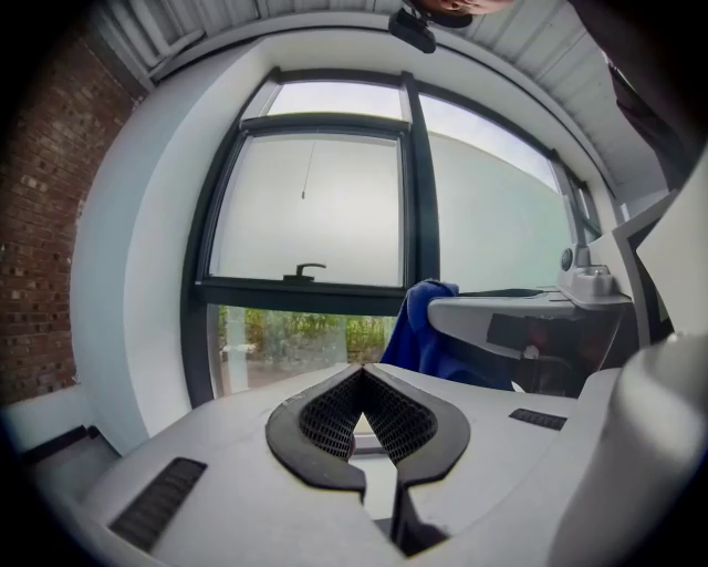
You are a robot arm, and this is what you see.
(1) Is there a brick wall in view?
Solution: Yes, a brick wall can be seen.
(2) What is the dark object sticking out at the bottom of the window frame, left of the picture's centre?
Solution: It is a window handle.
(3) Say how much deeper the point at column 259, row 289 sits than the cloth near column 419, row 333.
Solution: 42.2 centimetres
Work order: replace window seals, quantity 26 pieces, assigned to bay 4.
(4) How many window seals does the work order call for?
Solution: The work order calls for 26 pieces.
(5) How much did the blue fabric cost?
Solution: Can't tell from the photo.
